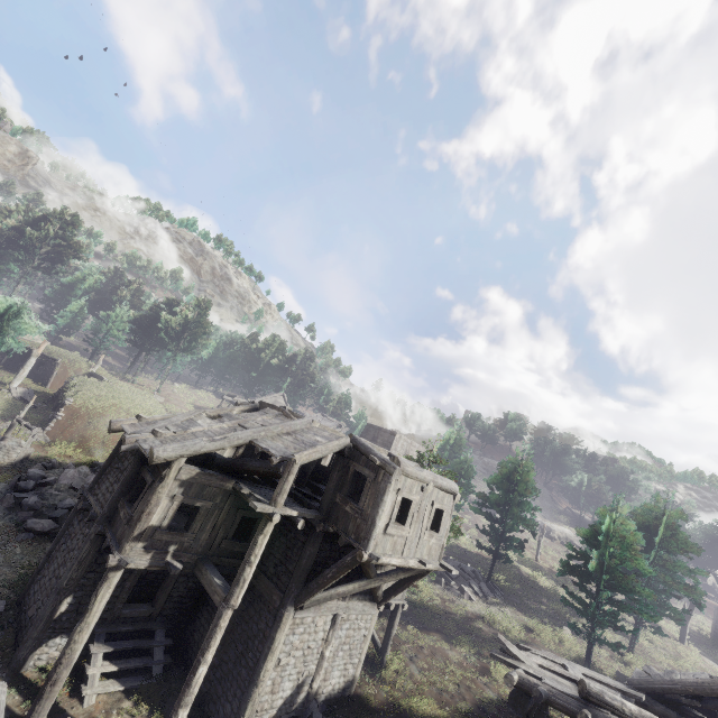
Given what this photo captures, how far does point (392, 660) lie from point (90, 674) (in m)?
12.1

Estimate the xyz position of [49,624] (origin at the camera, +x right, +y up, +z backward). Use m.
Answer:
(-9.79, -8.41, -11.38)

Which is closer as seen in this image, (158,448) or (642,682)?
(158,448)

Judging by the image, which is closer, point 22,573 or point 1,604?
point 1,604

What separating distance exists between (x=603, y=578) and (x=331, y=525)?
18467 millimetres

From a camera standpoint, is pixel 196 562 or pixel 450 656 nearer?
pixel 196 562

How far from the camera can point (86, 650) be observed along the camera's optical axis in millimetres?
12203

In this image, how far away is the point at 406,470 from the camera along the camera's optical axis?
1222 cm

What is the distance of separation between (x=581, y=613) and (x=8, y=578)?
28.0 meters

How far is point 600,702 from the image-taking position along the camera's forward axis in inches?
378

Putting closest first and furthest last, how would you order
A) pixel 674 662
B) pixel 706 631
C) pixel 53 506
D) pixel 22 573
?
pixel 22 573 < pixel 53 506 < pixel 674 662 < pixel 706 631

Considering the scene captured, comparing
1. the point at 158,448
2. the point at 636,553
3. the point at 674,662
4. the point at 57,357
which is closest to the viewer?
the point at 158,448

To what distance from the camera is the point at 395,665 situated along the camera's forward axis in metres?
15.8

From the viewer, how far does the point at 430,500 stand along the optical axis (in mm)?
13523

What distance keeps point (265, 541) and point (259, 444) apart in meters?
3.07

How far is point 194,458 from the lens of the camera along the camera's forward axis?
46.1 feet

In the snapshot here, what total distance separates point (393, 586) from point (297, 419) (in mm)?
7909

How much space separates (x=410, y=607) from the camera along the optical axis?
73.1 ft

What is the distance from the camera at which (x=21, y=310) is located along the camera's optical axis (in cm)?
3033

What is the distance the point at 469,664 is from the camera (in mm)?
18000

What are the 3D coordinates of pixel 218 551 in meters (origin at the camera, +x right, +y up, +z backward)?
(-5.03, -6.88, -12.83)

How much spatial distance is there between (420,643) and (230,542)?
1229cm

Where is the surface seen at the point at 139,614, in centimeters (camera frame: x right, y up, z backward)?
(-811, -944, -1327)
